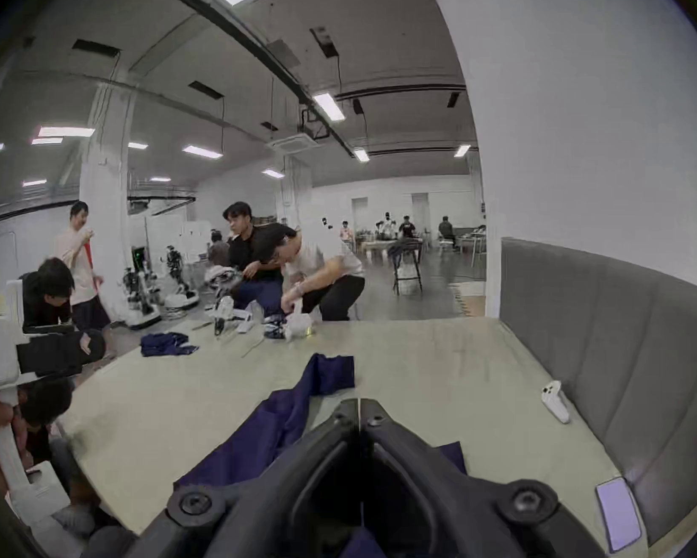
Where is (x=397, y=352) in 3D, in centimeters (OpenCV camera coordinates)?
(17.7, 26.3, 82.6)

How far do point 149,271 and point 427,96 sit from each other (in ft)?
29.168

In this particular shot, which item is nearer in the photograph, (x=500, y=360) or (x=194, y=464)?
(x=194, y=464)

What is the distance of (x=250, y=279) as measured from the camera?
6.275 feet

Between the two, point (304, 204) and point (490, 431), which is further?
point (304, 204)

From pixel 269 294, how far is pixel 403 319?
1.452 m

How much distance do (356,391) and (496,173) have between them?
1.254m

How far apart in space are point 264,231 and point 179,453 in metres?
1.122

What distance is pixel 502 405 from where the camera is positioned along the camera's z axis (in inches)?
18.37

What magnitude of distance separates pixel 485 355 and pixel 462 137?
9548 mm

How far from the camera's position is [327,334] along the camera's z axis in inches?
41.47

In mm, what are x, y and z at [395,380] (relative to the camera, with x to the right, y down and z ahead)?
(137, 300, 660)

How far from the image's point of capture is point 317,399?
1.984 ft

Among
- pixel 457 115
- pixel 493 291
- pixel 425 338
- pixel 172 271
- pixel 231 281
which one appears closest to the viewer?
pixel 425 338

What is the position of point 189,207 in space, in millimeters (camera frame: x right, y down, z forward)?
(-7230, -3323, 9169)

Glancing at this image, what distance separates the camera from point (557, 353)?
0.485m

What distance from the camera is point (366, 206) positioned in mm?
8415

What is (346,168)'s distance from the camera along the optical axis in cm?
833.8

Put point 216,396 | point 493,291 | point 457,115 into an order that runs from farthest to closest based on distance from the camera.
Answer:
1. point 457,115
2. point 493,291
3. point 216,396

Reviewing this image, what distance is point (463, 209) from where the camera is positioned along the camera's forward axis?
758.8cm

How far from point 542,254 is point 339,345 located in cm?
80.0

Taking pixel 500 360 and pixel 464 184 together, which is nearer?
pixel 500 360

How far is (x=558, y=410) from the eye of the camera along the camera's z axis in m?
0.360
